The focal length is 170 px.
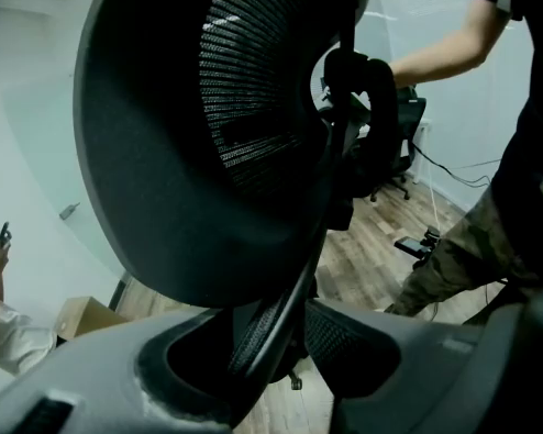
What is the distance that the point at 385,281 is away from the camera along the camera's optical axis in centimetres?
97.1

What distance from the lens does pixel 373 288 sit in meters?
0.965

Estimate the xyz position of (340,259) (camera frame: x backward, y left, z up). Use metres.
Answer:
(-1.218, -0.537, -0.333)

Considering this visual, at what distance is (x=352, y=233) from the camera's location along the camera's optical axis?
1397 millimetres

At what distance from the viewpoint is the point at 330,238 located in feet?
4.629

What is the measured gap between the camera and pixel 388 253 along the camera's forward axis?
1133 mm

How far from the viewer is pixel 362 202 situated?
1684 mm

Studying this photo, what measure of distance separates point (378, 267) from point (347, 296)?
33.3cm

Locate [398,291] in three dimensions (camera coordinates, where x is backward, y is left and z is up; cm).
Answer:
(-88.5, -84.1, -48.9)

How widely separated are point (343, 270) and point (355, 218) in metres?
0.628

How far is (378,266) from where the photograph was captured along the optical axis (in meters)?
1.076

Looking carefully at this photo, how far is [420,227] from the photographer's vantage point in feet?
3.921

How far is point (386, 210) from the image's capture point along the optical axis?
1.493 m

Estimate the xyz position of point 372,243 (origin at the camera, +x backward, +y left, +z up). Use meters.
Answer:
(-1.250, -0.836, -0.216)
